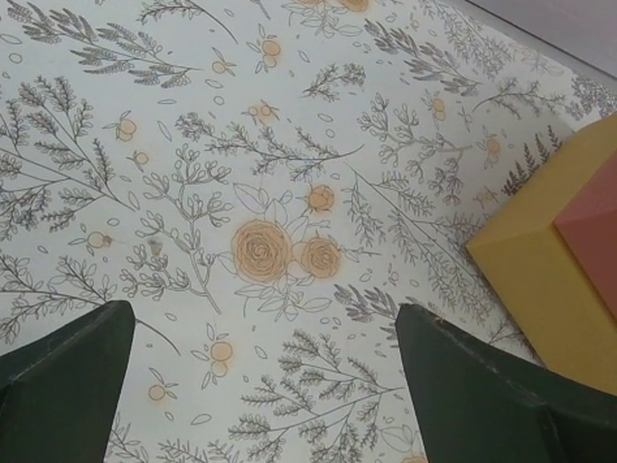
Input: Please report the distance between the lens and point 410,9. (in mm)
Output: Its depth is about 411 millimeters.
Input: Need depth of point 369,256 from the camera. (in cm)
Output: Its depth is about 34.7 centimeters.
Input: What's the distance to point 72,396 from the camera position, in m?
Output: It's roughly 0.103 meters from the lens.
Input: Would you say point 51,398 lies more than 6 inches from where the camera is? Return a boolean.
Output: False
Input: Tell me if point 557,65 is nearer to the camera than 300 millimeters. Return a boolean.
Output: False
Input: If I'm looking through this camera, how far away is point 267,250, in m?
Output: Its depth is about 0.315 meters.
